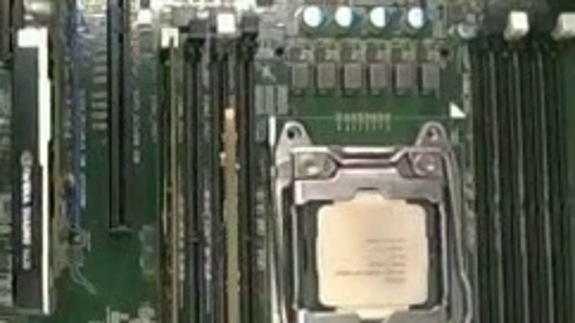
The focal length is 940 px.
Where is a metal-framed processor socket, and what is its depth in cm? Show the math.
Location: (371, 250)
Edge pixels: (272, 255), (462, 255)
Apparent size = 462 - 272 = 190 px
True size ≈ 7.5 cm
Depth = focal length · true size / apparent size = 940 · 7.5 / 190 = 37.1 cm
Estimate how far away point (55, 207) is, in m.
0.289
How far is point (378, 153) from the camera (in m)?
0.366
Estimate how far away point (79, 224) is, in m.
0.359
